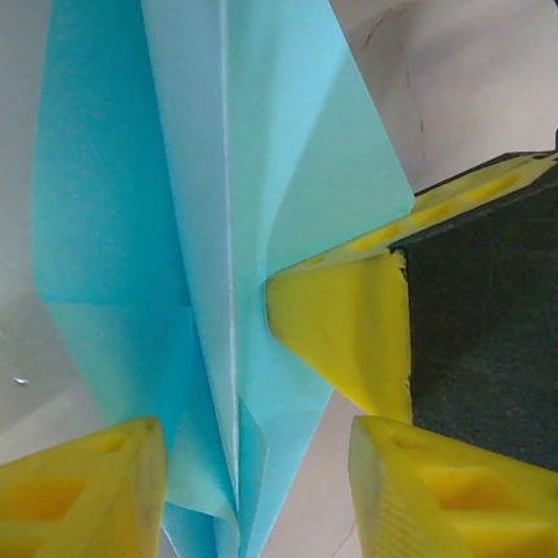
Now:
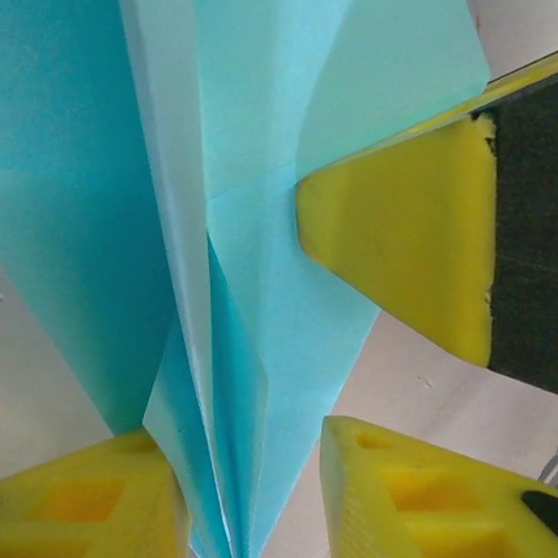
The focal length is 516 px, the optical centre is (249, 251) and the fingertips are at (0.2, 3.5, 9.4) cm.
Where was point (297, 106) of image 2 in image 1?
[264, 223]
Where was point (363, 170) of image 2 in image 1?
[315, 280]
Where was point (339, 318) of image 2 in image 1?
[304, 387]
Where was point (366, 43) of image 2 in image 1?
[319, 169]
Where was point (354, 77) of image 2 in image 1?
[310, 197]
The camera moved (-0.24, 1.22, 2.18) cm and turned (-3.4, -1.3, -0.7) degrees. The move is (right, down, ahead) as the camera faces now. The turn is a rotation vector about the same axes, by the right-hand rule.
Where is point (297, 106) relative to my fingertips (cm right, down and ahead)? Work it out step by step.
Same point in image 1: (264, 223)
Lens distortion: small
With the camera's turn undone = (264, 223) rotated by (3.4, 1.3, 0.7) degrees = (276, 192)
Disparity in y = 192 - 106 = 86 px
Pixels from centre = 192 - 251 = -59 px
Depth = (focal length * move down - pixels from centre * move ahead) / disparity = (516 * 1.22 - (-59) * 2.18) / 86 = (629.52 - (-128.62)) / 86 = 758.14 / 86 = 8.8 cm
Right of the camera = (x - centre x) * depth / focal length = (297 - 249) * 8.8 / 516 = 0.8 cm
Down from the camera = (y - centre y) * depth / focal length = (106 - 251) * 8.8 / 516 = -2.5 cm
Offset = (right, down, depth) - fingertips = (0.8, -2.5, 8.8) - (0.2, 3.5, 9.4) = (0.6, -6.0, -0.6) cm
Between the fingers? no
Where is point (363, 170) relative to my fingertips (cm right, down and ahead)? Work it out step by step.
Same point in image 1: (315, 280)
Lens distortion: small
With the camera's turn undone = (315, 280) rotated by (3.4, 1.3, 0.7) degrees = (327, 250)
Disparity in y = 250 - 170 = 80 px
Pixels from centre = 250 - 251 = -1 px
Depth = (focal length * move down - pixels from centre * move ahead) / disparity = (516 * 1.22 - (-1) * 2.18) / 80 = (629.52 - (-2.18)) / 80 = 631.7 / 80 = 7.9 cm
Right of the camera = (x - centre x) * depth / focal length = (363 - 249) * 7.9 / 516 = 1.7 cm
Down from the camera = (y - centre y) * depth / focal length = (170 - 251) * 7.9 / 516 = -1.2 cm
Offset = (right, down, depth) - fingertips = (1.7, -1.2, 7.9) - (0.2, 3.5, 9.4) = (1.5, -4.7, -1.5) cm
Between the fingers? no
